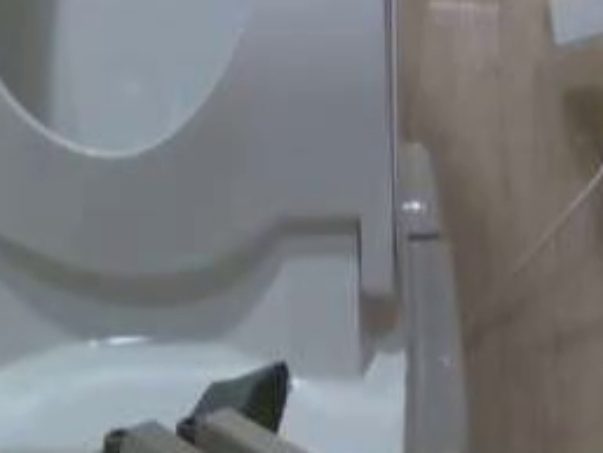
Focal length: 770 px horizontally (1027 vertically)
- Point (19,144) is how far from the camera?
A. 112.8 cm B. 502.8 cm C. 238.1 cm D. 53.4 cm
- D.
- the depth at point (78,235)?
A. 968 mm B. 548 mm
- B.
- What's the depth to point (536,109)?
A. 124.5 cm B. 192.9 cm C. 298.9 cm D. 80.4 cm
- D.
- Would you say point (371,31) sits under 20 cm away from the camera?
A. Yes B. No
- B.
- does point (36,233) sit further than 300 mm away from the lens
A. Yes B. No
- A.
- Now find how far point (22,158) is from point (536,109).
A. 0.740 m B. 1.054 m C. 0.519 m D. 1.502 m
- C.
